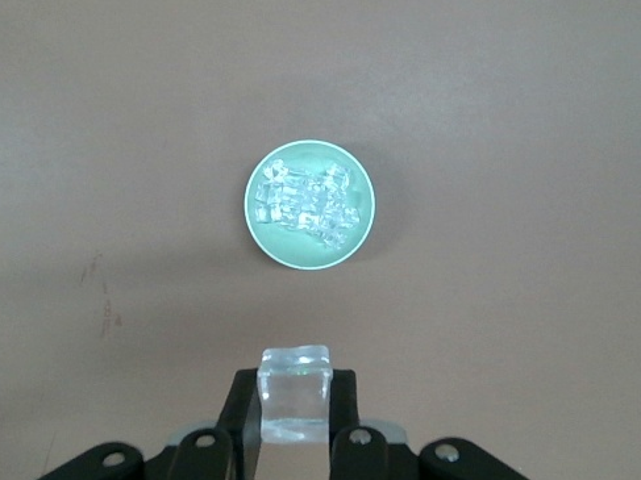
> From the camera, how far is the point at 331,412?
5.3 in.
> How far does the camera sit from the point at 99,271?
23.3 in.
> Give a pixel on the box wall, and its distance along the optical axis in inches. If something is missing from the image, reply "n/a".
n/a
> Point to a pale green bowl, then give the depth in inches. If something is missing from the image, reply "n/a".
258,217, 21.6 in
